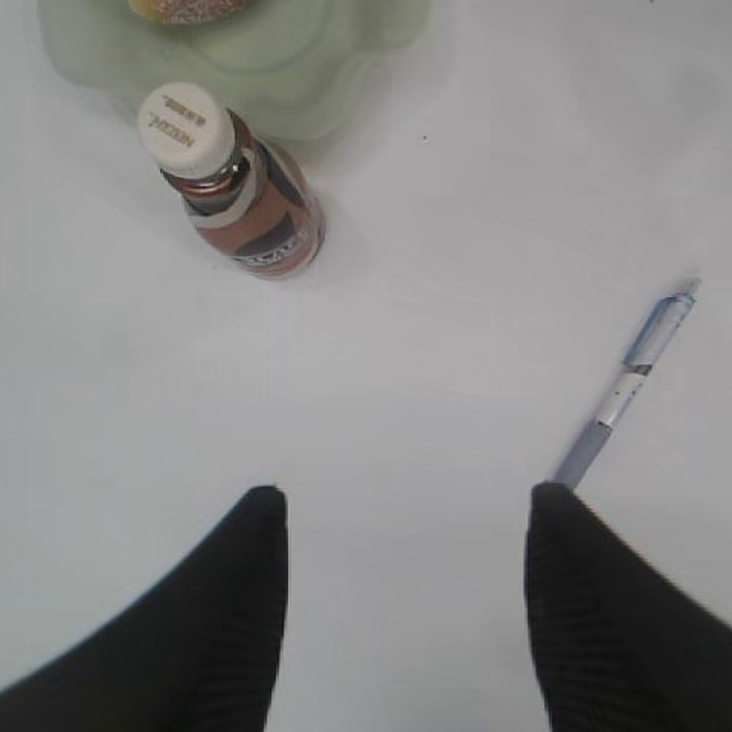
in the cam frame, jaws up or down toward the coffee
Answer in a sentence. The gripper, to aim squarely at the coffee, must move in the image up.
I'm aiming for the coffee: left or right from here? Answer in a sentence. In the photo, the coffee is found to the left of the gripper.
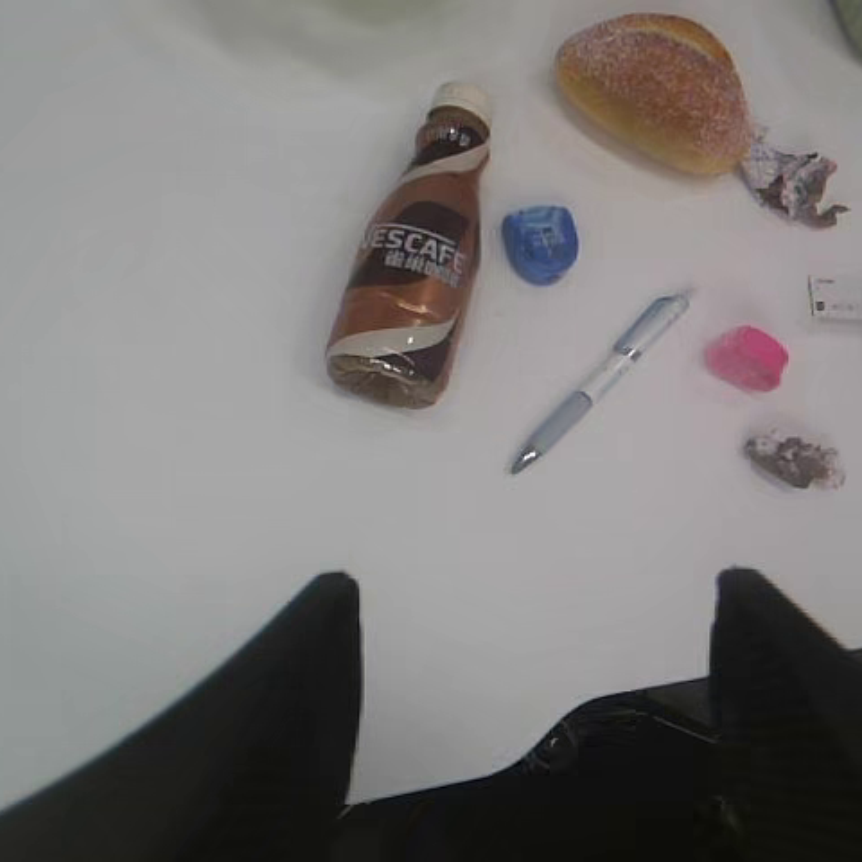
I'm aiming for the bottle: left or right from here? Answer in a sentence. In the photo, the bottle is found to the left of the gripper.
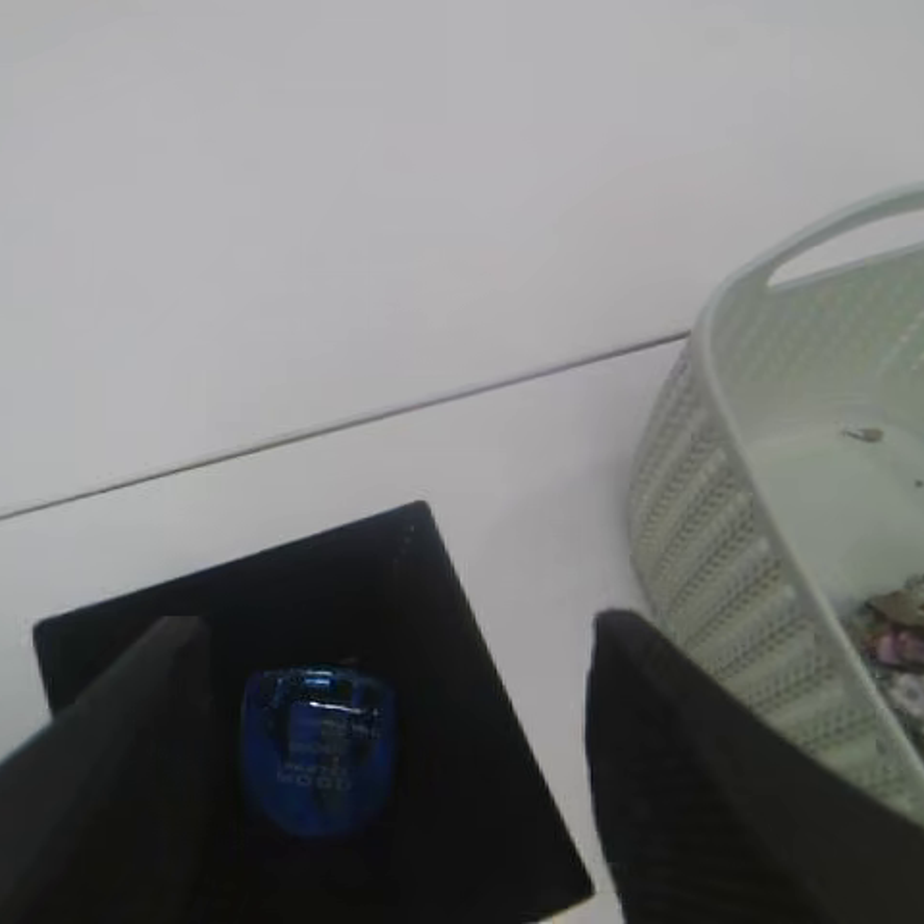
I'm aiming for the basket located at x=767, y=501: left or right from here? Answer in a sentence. In the photo, the basket located at x=767, y=501 is found to the right of the gripper.
